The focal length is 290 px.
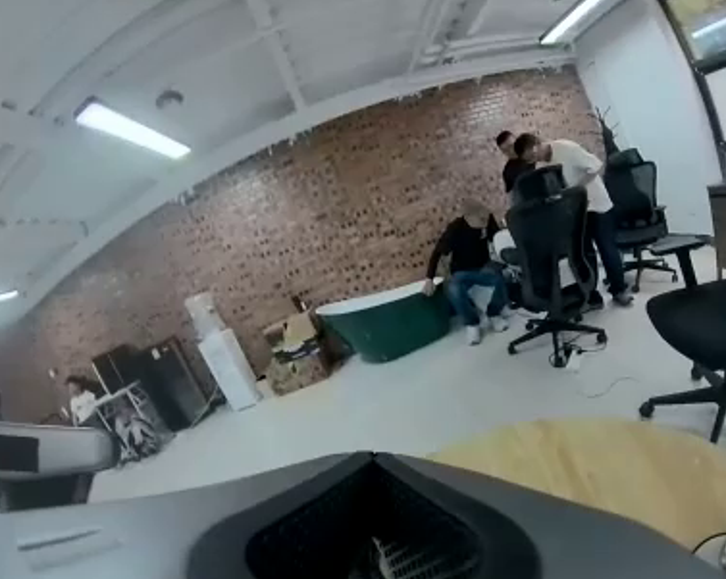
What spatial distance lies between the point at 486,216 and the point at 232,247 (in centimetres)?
272.1

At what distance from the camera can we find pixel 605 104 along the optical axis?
108.71 inches

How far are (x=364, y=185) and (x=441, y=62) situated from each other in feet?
5.652

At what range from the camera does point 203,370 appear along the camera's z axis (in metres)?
3.402

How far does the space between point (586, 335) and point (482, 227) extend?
1.209 metres

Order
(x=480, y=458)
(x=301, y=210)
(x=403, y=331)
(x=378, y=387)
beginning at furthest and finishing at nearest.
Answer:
(x=301, y=210) → (x=403, y=331) → (x=378, y=387) → (x=480, y=458)

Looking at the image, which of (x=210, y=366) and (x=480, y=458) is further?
(x=210, y=366)

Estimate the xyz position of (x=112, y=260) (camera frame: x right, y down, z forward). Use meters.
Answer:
(-3.380, -0.469, 3.296)

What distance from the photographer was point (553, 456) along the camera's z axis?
1.088ft

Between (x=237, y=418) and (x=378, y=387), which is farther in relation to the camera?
(x=237, y=418)

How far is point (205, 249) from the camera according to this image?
326.8 centimetres

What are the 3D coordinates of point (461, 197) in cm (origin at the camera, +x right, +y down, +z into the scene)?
(109.7, -106.4, 315.0)

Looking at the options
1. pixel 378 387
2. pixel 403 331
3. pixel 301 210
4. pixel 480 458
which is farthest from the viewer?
pixel 301 210

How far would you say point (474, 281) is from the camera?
245.0 centimetres

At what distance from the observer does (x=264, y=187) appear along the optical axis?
3194mm

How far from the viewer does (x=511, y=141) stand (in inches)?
93.25

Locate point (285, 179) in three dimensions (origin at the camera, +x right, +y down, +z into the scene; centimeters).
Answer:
(-86.7, -124.3, 318.2)

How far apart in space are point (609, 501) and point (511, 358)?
6.176 feet

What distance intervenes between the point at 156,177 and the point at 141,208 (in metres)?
0.430

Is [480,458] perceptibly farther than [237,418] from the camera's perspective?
No

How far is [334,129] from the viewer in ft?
10.253

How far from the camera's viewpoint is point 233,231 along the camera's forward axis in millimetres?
3244

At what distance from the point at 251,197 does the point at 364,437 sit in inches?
110.75
